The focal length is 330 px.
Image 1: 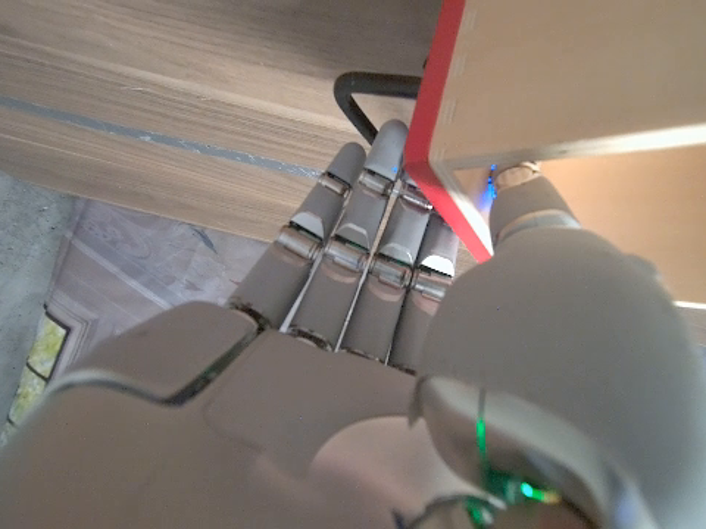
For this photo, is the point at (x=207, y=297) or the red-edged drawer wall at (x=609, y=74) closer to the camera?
The red-edged drawer wall at (x=609, y=74)
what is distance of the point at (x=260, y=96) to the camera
25.8 centimeters
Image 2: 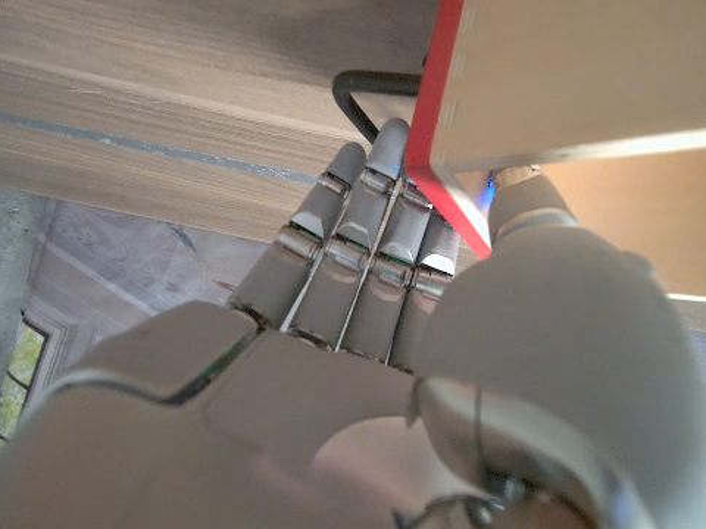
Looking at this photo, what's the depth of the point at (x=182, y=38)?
20.2 centimeters
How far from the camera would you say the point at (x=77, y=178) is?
47.5 centimeters
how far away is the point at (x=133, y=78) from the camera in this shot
24.6 centimeters
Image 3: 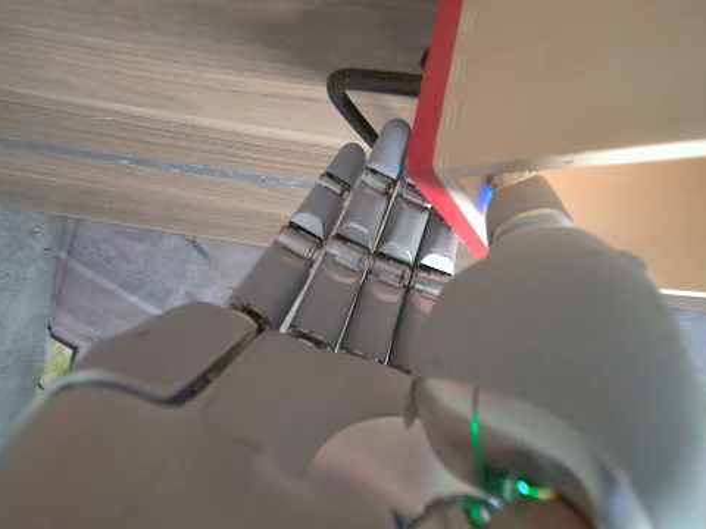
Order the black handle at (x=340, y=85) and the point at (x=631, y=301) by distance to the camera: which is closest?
The point at (x=631, y=301)
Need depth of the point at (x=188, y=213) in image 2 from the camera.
51.4 centimeters
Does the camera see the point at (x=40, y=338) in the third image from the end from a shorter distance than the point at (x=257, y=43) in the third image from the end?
No
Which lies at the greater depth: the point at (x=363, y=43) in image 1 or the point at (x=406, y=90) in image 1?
The point at (x=363, y=43) in image 1
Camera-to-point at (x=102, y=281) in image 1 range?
58.2 centimeters
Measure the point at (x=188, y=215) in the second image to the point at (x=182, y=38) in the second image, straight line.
35.6 centimeters
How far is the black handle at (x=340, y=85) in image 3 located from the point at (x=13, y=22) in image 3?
19.6 centimeters
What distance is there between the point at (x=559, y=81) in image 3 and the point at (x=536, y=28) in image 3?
1.6 centimeters
